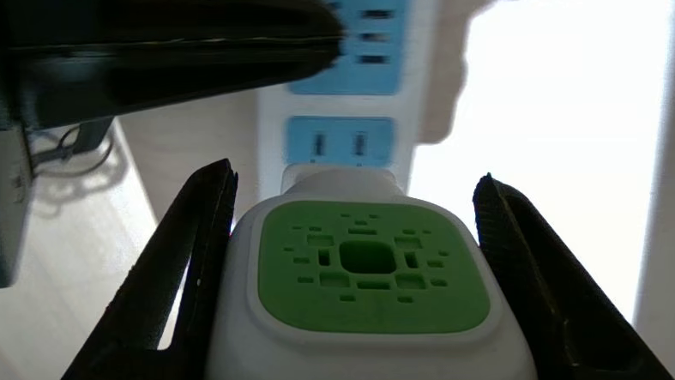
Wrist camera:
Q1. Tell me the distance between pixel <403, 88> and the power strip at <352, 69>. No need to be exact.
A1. I'd say 20 mm.

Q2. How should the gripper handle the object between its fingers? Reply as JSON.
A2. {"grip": "hold both sides evenly", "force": "gentle but firm", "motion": "slow and steady"}

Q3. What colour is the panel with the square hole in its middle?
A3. Green

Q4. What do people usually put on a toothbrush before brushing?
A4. Toothpaste

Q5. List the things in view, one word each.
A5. Gripper, device, sockets, cable, floor

